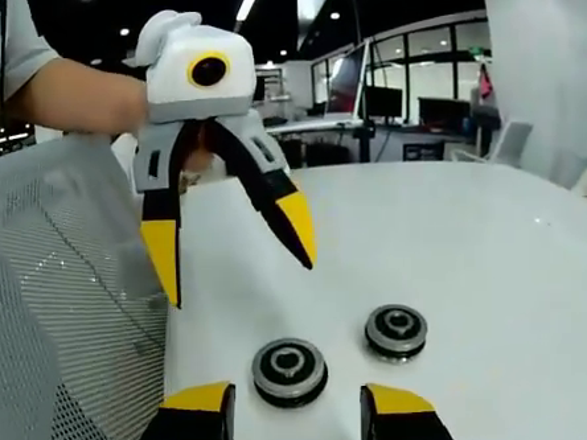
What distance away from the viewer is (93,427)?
0.096 m

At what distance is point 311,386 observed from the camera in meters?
0.131

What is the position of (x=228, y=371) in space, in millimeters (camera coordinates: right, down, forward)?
(-43, 97, 157)

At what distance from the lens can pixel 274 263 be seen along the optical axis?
275mm

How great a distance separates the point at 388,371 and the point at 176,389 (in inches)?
5.34

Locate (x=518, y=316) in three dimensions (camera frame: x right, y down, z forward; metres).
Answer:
(0.197, 0.078, 0.174)

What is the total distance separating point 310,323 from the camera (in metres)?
0.197

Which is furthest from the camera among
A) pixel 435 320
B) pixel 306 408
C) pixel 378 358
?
pixel 435 320

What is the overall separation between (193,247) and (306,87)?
14.770 ft

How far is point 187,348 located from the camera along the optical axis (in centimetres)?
17.5

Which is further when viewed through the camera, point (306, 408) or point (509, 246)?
point (509, 246)

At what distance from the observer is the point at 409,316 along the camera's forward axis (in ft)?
0.549

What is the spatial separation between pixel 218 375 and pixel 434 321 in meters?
0.162

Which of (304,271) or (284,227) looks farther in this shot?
(304,271)

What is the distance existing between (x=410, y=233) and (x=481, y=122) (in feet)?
7.398

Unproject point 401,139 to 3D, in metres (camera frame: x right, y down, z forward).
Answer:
(0.806, -0.624, 1.948)

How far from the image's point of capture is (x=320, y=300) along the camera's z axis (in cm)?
22.1

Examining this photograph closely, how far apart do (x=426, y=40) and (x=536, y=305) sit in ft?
12.928

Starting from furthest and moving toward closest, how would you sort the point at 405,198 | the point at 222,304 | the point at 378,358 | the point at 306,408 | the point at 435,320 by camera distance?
the point at 405,198
the point at 222,304
the point at 435,320
the point at 378,358
the point at 306,408

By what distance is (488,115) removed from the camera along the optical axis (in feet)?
5.920

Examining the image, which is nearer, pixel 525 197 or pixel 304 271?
pixel 304 271

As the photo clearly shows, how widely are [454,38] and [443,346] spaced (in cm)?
372.8

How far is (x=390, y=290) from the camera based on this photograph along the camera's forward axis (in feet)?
0.744
